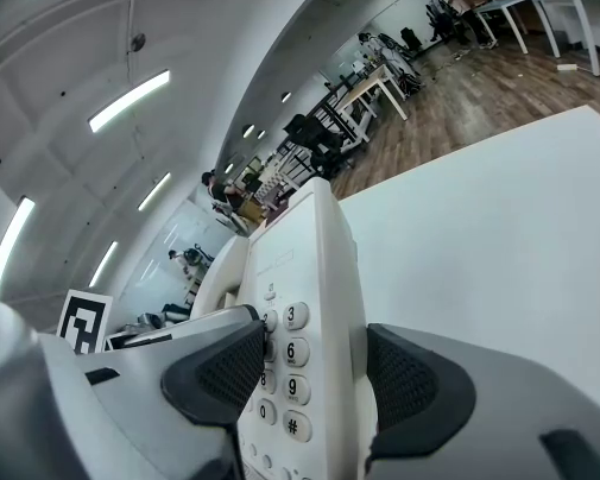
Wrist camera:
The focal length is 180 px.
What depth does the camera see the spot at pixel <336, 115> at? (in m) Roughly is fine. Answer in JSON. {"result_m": 2.52}
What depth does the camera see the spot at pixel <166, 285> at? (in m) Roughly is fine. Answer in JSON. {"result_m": 4.48}
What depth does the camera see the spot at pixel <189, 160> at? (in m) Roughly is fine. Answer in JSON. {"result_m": 4.82}
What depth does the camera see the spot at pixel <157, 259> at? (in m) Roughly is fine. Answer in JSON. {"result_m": 4.41}
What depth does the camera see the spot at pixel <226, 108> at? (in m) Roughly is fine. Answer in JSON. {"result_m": 3.07}
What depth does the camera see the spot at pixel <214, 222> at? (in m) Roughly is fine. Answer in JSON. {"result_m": 5.26}
